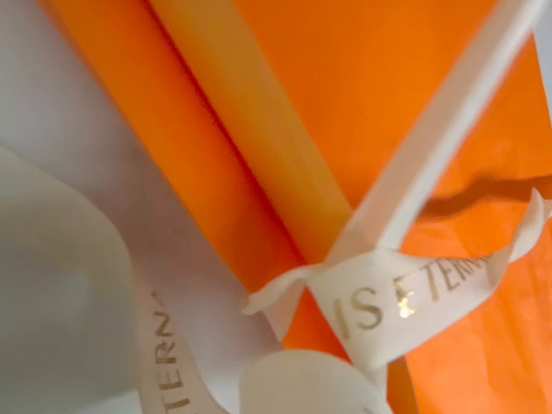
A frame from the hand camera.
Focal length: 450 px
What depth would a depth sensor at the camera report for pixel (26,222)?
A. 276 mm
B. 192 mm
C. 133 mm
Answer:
B.
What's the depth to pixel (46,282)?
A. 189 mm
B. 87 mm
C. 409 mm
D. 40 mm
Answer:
A.
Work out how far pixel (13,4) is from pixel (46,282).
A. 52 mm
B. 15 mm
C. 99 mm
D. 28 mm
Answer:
C.
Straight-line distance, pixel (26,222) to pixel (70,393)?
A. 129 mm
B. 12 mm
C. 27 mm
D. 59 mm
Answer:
D.
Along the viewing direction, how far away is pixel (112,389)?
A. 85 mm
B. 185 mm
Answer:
B.
